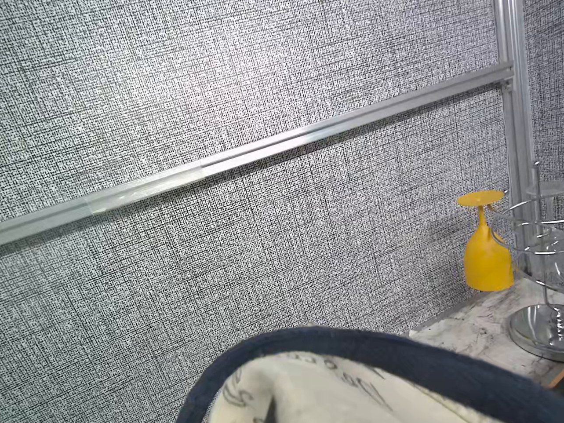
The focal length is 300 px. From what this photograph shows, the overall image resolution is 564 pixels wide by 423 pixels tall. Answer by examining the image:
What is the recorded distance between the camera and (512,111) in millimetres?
721

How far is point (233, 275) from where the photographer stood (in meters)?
0.571

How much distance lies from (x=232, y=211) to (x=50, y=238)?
0.296 m

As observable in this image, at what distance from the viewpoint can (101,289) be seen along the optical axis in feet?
1.632

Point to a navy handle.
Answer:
(376,346)

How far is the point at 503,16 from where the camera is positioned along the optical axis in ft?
2.261

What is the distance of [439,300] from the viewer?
0.729 meters

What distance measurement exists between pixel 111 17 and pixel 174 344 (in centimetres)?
52.2

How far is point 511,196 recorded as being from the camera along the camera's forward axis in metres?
0.766

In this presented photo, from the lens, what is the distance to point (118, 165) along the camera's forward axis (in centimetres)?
49.1

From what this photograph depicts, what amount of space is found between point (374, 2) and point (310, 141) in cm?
28.9

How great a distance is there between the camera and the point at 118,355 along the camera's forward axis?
511mm

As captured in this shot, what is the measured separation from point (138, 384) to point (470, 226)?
0.816 metres

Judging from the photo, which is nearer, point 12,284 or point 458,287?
point 12,284

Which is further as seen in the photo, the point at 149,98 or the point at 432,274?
the point at 432,274

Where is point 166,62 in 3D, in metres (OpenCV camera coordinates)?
(-0.190, -0.227, 0.503)

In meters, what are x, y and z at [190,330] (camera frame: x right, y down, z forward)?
(-0.175, 0.216, 0.551)

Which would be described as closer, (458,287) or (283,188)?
(283,188)
